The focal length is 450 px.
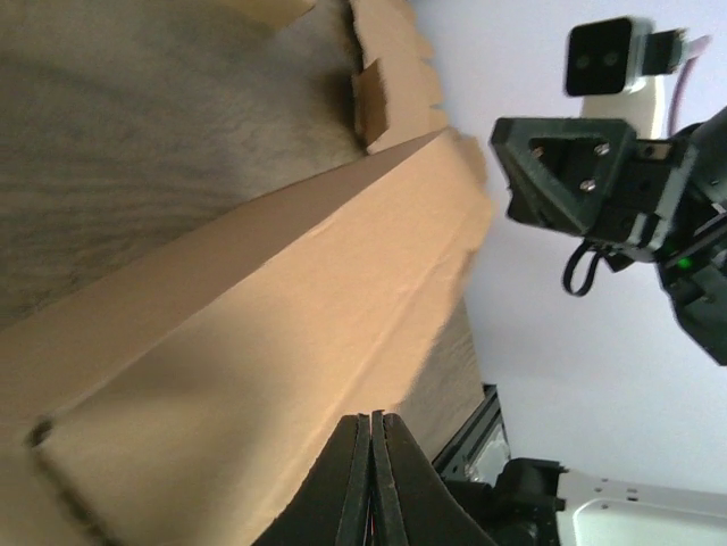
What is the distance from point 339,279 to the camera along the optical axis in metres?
0.143

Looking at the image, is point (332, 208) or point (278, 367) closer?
point (278, 367)

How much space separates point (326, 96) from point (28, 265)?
1.188ft

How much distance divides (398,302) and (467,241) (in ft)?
0.292

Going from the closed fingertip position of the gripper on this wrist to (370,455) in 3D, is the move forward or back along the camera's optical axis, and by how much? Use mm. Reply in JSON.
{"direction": "back", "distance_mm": 19}

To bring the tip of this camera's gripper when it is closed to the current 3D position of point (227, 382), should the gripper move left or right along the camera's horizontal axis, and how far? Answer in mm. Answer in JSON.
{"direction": "left", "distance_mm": 33}

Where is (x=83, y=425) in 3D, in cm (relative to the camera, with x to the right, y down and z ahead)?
(-5.0, 2.6, 7.7)

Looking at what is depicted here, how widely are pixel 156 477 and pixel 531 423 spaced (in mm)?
811

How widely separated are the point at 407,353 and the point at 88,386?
0.108 meters

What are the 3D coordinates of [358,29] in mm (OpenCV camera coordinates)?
(-12, -313, 559)

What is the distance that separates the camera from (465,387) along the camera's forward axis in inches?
27.48

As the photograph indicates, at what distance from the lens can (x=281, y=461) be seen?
10.8 centimetres

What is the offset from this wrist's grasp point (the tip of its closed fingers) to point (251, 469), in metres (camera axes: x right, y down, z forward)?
(-0.027, 0.009, 0.006)

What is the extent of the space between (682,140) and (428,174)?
14.6cm

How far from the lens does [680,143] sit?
0.242 metres

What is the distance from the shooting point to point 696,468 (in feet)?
2.212

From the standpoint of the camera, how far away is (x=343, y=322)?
14.0 centimetres

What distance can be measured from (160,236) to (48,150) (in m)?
0.078

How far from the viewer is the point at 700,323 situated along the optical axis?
0.988ft

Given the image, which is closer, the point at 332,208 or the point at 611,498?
the point at 332,208

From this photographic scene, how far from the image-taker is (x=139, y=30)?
0.310m

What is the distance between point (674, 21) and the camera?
2.036 feet

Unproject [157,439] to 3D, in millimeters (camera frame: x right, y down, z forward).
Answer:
(-41, 32, 86)

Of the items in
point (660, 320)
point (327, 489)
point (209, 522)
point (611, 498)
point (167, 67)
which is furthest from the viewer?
point (660, 320)

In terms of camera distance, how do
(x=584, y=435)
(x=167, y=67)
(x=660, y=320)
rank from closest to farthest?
(x=167, y=67) → (x=660, y=320) → (x=584, y=435)

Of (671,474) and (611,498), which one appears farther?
(671,474)

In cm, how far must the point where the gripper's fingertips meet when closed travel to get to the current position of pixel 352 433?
1.6
